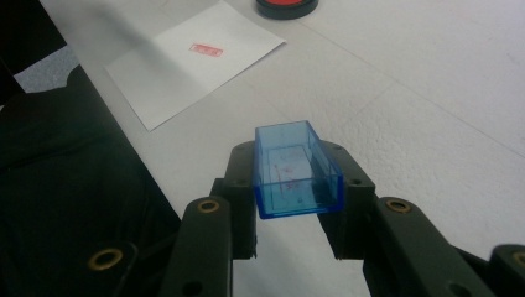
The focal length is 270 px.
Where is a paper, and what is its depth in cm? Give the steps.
Position in the image: (166, 73)
Opposite edges: (128, 98), (249, 21)
Span in pixels = sqrt((249 - 128)^2 + (98 - 21)^2) = 143 px
True span ≈ 14.6 cm
Depth = focal length * true span / span in pixels = 270 * 14.6 / 143 = 27.6 cm
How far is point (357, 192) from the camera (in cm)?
7.3
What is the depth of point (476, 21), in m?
0.25
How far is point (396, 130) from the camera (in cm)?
19.9
